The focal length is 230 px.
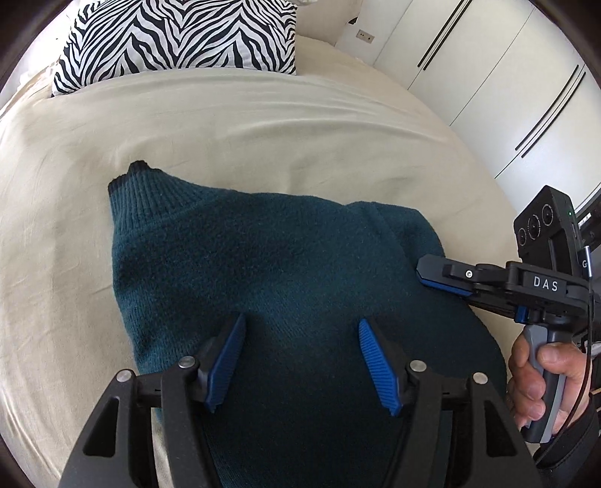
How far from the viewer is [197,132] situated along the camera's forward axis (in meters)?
0.182

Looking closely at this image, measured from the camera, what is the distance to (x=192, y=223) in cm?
11.4

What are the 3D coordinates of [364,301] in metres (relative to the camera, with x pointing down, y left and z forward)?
(0.025, -0.037, 0.128)

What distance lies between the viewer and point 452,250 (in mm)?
222

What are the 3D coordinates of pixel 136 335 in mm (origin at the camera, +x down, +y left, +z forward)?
(36, 79, 86)

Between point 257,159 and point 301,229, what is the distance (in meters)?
0.092

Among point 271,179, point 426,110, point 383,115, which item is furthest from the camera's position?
point 426,110

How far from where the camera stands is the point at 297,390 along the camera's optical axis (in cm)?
9.5

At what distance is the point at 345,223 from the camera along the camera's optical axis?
15.3 cm

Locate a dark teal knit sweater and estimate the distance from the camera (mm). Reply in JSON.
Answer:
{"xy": [271, 270], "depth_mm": 123}

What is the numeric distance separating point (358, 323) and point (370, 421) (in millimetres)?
56

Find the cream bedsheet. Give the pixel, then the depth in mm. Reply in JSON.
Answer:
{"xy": [225, 142], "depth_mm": 185}

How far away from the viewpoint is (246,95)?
0.253m

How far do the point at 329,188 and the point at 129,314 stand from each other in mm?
180

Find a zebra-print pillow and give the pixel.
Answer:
[180, 33]

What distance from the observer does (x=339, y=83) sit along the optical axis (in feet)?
1.397

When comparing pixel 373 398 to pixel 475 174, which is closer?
pixel 373 398

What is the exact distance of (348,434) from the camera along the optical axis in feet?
0.286

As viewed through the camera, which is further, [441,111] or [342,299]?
[441,111]

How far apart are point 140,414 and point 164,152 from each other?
0.619ft
